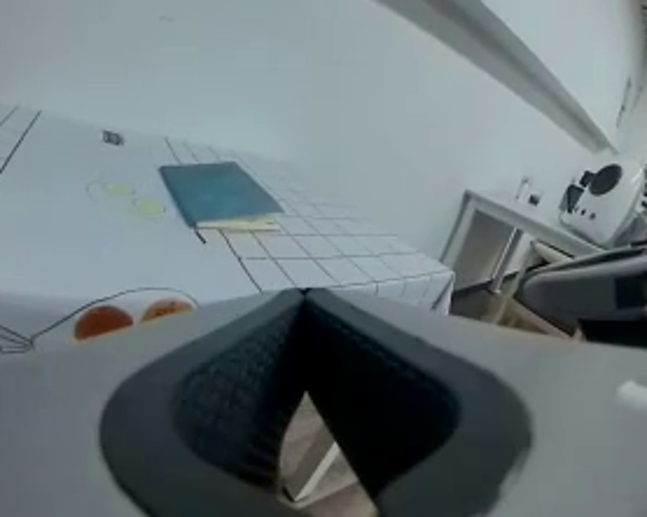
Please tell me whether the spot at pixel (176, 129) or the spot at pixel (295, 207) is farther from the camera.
The spot at pixel (176, 129).
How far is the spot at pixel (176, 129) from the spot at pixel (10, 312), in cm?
68.5 centimetres.
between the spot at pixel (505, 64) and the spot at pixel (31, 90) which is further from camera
The spot at pixel (505, 64).
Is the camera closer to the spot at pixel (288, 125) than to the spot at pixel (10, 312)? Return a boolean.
False
